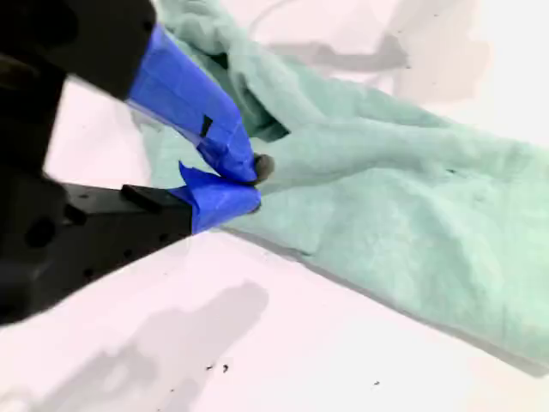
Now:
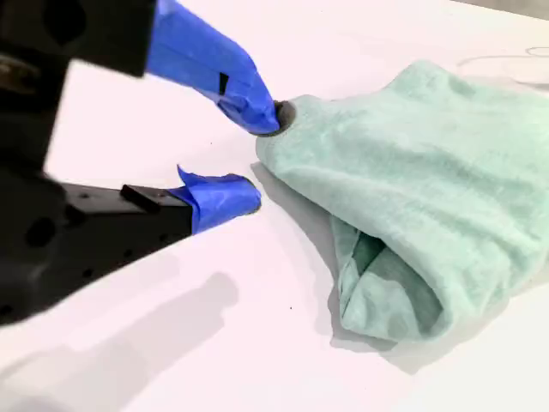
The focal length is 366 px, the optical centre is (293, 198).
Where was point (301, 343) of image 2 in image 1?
[182, 314]
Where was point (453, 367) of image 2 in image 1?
[280, 304]
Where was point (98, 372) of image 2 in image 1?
[46, 368]
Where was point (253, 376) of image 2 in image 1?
[150, 344]
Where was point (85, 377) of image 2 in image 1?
[39, 372]
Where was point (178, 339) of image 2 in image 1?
[95, 332]
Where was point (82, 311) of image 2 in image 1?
[22, 328]
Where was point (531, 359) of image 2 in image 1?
[330, 285]
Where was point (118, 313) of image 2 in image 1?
[48, 324]
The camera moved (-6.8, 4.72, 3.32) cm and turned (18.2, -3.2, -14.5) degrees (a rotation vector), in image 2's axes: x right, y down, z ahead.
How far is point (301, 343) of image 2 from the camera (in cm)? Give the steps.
Match in image 1: (182, 314)
Lens distortion: too large to triangulate
Depth by eye: about 12.5 cm
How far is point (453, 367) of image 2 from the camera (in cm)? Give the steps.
Match in image 1: (280, 304)
Lens distortion: too large to triangulate
Depth by eye: about 11.9 cm
